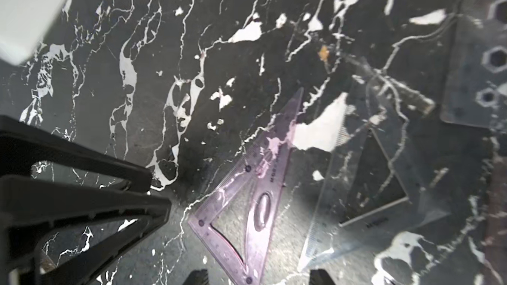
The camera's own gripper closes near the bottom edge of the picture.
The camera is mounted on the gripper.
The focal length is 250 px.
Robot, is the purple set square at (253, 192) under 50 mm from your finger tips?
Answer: No
